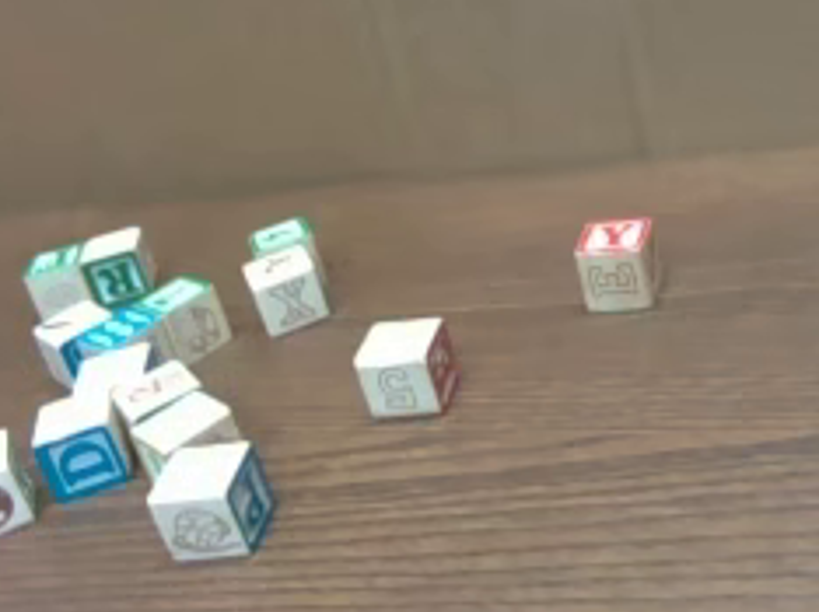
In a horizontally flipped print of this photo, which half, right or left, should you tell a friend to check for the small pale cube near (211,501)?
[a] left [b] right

b

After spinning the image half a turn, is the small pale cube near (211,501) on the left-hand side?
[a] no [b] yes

a

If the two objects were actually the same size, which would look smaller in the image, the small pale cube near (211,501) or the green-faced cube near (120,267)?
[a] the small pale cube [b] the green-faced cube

b

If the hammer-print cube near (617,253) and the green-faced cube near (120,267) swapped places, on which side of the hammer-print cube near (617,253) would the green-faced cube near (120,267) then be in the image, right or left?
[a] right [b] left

a

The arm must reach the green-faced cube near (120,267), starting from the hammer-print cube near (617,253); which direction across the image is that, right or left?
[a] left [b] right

a

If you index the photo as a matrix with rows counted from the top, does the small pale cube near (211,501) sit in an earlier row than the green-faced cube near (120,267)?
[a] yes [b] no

b

